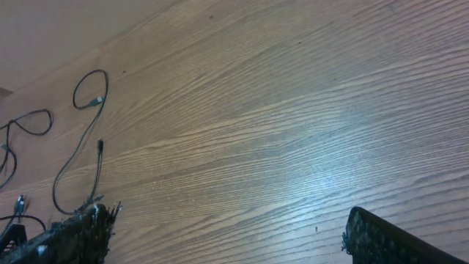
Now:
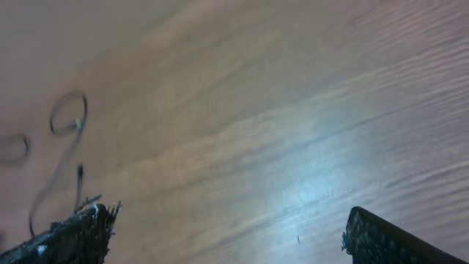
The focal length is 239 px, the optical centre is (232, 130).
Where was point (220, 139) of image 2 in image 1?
[241, 123]
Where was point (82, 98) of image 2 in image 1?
[104, 76]
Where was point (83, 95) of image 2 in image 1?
[104, 73]
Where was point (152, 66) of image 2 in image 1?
[174, 45]
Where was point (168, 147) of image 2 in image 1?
[188, 127]
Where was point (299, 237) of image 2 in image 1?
[318, 228]
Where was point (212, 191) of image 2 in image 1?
[230, 174]
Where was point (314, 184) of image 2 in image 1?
[337, 174]
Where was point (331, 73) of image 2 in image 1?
[363, 60]
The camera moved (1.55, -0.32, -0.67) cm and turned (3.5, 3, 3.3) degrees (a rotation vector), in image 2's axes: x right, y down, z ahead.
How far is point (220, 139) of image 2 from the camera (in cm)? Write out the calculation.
Same point in image 1: (241, 123)
Lens distortion: small
Without the rotation = (241, 123) rotated by (-3.5, -3, -3.3) degrees = (228, 137)
Parallax in x = 228 - 220 = 8 px, too small to triangulate
Depth by eye ≈ 43.8 cm
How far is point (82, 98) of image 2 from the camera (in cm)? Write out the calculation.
Same point in image 1: (104, 76)
Lens distortion: small
Without the rotation = (104, 76) rotated by (-3.5, -3, -3.3) degrees = (86, 98)
Parallax in x = 86 - 82 = 4 px, too small to triangulate
Depth by eye ≈ 64.9 cm
